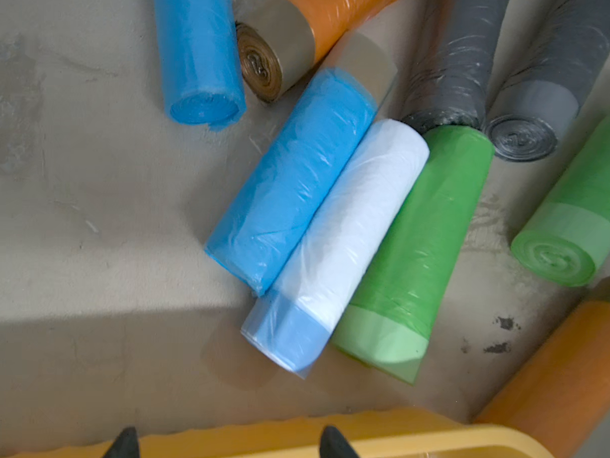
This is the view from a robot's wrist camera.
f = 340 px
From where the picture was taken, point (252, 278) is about 0.173 m away.
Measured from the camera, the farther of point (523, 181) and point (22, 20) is point (523, 181).
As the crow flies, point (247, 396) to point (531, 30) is 0.331 m.
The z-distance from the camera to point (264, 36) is 0.187 m.
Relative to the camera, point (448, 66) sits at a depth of 0.233 m.
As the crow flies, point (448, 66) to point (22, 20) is 0.255 m.
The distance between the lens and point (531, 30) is 0.311 m.
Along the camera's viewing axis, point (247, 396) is 0.204 m out.
